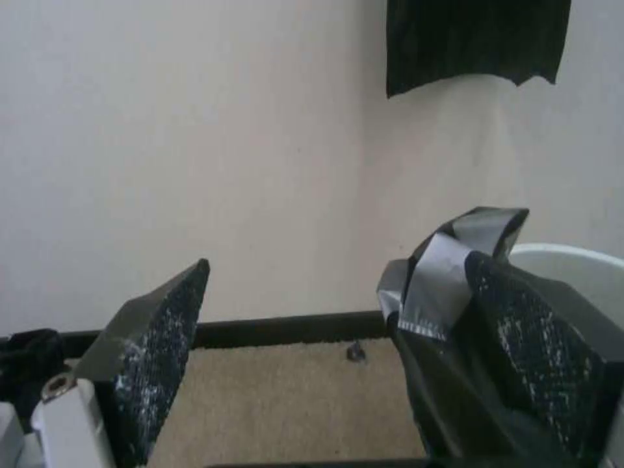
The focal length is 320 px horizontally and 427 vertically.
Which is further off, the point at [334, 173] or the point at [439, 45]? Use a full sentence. Between the point at [334, 173] and the point at [439, 45], the one lying at greater depth is the point at [334, 173].
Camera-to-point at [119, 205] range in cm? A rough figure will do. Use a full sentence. The distance between the camera and the point at [119, 205] comes out to 57cm.
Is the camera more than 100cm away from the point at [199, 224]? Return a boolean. False
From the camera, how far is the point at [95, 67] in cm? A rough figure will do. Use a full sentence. The estimated depth of the point at [95, 67] from the camera is 48cm.
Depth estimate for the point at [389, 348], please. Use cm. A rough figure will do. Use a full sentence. In this image, the depth of the point at [389, 348] is roughly 68cm.
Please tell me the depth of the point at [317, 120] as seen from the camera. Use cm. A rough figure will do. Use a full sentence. The camera depth at the point at [317, 120] is 53cm.
